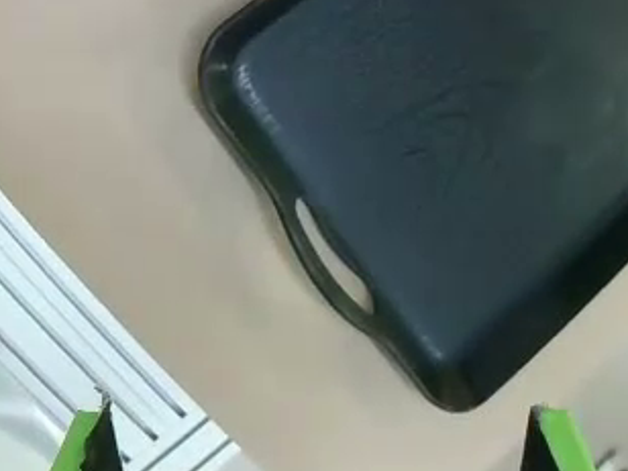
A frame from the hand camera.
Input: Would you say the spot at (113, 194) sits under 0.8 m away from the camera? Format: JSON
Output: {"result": true}
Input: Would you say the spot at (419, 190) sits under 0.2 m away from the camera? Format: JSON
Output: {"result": false}
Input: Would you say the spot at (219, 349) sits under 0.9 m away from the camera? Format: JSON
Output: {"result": true}
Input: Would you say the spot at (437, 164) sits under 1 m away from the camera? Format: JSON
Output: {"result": true}
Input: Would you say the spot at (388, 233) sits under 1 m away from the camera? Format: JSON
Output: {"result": true}
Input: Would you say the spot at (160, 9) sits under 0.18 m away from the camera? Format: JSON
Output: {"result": false}
